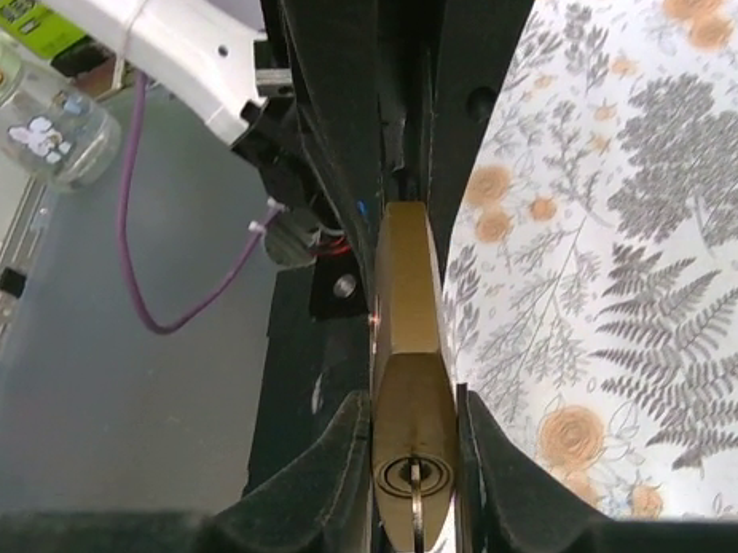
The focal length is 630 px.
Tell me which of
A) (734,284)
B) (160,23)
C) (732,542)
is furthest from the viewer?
(160,23)

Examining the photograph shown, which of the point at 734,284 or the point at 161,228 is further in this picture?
the point at 161,228

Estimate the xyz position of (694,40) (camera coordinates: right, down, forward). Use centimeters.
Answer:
(24.8, -18.0, 46.9)

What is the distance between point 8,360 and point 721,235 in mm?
708

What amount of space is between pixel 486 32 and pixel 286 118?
11.35 inches

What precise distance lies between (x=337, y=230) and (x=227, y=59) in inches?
6.53

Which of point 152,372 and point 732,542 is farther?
point 152,372

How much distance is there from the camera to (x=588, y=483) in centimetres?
35.0

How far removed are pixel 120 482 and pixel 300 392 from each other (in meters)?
0.19

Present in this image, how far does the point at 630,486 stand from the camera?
0.34 meters

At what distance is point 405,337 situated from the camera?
113mm

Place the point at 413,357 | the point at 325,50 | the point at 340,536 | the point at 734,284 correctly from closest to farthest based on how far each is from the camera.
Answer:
the point at 340,536
the point at 413,357
the point at 325,50
the point at 734,284

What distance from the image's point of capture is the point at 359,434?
0.11m

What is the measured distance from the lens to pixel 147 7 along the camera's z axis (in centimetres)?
39.6

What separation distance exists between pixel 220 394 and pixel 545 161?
0.32 m

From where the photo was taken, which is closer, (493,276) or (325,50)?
(325,50)

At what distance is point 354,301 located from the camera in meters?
0.50

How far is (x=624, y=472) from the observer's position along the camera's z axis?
0.34 m

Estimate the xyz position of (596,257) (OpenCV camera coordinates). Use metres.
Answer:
(0.156, -0.013, 0.419)

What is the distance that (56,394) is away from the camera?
2.104 ft

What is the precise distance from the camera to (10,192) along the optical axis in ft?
3.74

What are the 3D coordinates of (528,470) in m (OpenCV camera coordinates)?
(0.024, 0.030, 0.092)

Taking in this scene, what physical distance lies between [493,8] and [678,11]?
433 millimetres
